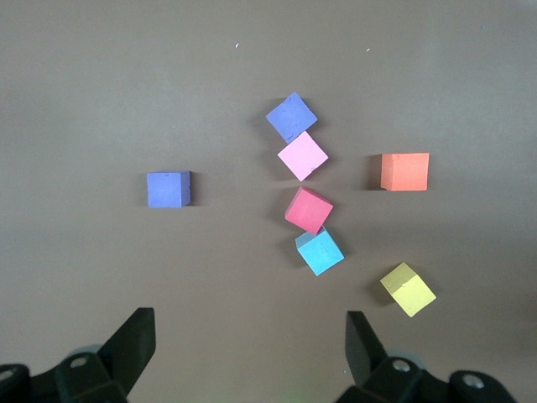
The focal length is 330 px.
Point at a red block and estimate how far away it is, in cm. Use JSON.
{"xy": [308, 210], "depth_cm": 55.5}
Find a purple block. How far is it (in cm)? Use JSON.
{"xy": [291, 117], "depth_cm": 52.9}
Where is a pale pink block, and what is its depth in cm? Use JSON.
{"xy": [303, 155], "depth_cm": 53.6}
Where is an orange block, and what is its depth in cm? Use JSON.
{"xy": [405, 171], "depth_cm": 53.9}
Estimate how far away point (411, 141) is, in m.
0.59
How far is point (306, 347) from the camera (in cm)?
66.4
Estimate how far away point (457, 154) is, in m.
0.59
